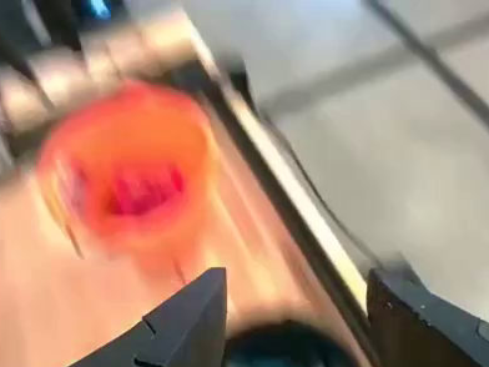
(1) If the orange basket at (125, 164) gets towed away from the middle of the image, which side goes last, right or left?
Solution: right
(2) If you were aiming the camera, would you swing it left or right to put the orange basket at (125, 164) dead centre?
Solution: left
